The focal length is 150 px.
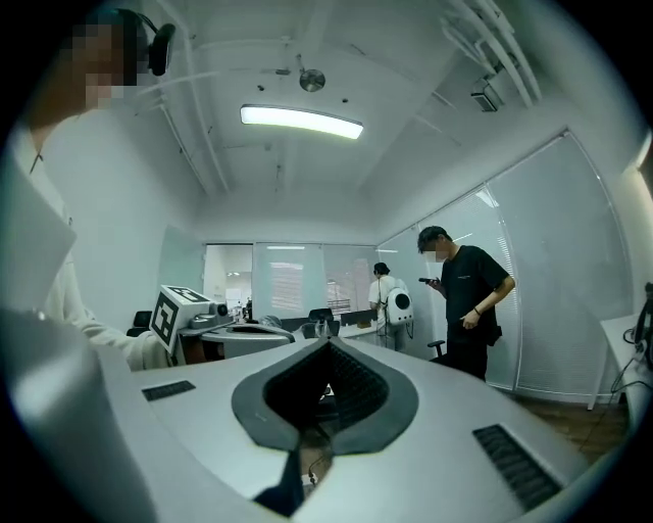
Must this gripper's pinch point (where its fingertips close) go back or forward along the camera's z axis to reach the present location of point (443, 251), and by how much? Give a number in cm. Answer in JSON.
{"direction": "forward", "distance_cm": 88.9}

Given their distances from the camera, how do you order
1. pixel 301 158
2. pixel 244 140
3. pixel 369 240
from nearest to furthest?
pixel 244 140, pixel 301 158, pixel 369 240

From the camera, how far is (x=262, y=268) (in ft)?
8.27

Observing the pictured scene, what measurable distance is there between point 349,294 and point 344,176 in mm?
2366

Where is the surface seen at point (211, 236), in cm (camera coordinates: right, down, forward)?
(-214.5, -49.1, 235.2)

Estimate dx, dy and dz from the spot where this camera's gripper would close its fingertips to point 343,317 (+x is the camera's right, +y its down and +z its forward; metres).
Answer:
(0.223, 0.896, 2.551)

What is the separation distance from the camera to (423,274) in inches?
83.91

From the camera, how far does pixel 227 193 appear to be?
8.434 ft

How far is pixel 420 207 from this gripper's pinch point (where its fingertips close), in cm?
262.1

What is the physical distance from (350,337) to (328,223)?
2099mm

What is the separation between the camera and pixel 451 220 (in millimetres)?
1670

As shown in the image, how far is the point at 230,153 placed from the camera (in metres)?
1.98

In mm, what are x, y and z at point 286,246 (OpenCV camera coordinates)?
(-805, -306, 2695)

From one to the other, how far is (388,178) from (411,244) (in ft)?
4.74

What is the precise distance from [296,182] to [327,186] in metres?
0.66

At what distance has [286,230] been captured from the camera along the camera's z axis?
2.74 metres

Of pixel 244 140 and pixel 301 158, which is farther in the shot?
pixel 301 158

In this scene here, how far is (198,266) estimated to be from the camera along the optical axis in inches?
84.67

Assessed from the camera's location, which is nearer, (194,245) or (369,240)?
(194,245)

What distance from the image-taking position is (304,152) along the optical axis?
7.427 ft

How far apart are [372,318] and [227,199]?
3609 millimetres

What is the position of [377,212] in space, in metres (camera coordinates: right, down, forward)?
(0.987, -1.094, 3.165)

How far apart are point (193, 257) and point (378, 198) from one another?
3.66 m

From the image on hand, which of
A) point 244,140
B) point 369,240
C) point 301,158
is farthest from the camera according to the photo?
point 369,240

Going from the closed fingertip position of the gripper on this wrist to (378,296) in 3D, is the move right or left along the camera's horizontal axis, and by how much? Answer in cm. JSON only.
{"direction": "right", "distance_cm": 66.4}

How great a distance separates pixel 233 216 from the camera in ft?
8.30
